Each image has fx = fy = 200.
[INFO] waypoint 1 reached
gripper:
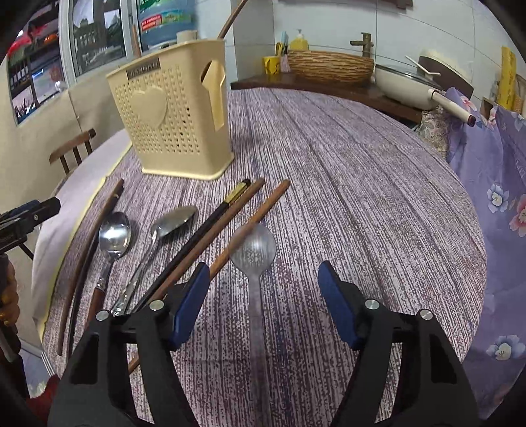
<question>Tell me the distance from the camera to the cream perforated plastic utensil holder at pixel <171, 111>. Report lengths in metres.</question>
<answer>The depth is 0.170 m.</answer>
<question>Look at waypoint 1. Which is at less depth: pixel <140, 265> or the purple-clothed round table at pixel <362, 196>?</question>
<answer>The closer one is pixel <140, 265>.</answer>
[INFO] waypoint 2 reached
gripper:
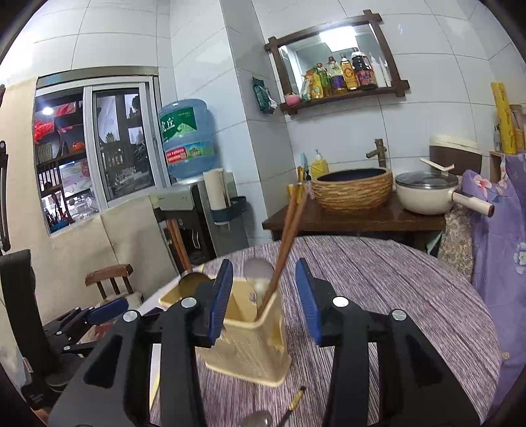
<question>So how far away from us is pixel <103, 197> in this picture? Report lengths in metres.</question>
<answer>Roughly 0.761 m from the viewpoint.</answer>
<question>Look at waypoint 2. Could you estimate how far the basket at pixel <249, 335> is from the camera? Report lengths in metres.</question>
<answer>I'd say 0.163 m.</answer>
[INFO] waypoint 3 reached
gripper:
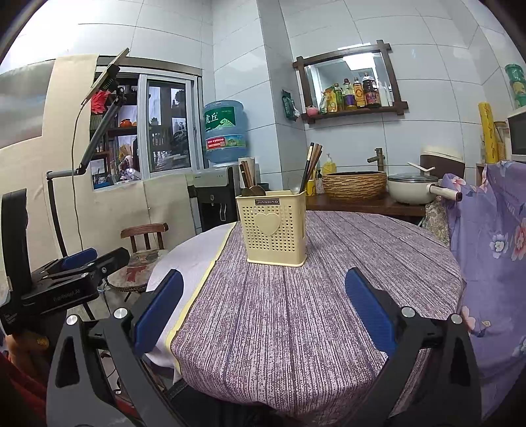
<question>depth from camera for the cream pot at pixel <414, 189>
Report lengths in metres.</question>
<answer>About 0.702 m.</answer>
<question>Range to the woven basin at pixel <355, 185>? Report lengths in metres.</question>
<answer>That's 0.913 m.</answer>
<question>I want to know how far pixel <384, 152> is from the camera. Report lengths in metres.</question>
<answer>Looks like 1.119 m.</answer>
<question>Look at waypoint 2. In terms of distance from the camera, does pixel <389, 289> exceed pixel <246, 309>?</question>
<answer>yes</answer>
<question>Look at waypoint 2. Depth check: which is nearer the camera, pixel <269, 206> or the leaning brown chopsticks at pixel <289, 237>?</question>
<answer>Looks like the leaning brown chopsticks at pixel <289, 237>.</answer>
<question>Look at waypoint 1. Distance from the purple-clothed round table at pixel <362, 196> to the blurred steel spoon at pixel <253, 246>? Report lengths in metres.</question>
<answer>Best guess: 0.127 m.</answer>
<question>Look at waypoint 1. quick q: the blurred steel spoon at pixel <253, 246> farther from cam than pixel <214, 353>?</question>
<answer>yes</answer>
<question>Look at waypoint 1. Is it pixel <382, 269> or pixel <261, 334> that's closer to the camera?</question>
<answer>Pixel <261, 334> is nearer.</answer>
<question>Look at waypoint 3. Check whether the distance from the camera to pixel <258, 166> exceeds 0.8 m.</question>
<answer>yes</answer>
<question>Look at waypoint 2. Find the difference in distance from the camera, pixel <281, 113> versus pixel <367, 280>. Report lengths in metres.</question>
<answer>It's 0.759 m deeper.</answer>
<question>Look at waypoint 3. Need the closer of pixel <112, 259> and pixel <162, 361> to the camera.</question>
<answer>Pixel <112, 259> is closer to the camera.</answer>
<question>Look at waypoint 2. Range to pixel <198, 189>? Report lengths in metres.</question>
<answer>Roughly 0.833 m from the viewpoint.</answer>
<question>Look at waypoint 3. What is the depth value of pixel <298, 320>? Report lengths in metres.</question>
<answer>The depth is 0.252 m.</answer>
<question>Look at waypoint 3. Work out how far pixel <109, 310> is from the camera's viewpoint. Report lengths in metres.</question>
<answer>Its depth is about 0.668 m.</answer>
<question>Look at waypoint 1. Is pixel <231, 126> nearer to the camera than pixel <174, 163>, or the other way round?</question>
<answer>Pixel <174, 163> is nearer the lens.</answer>
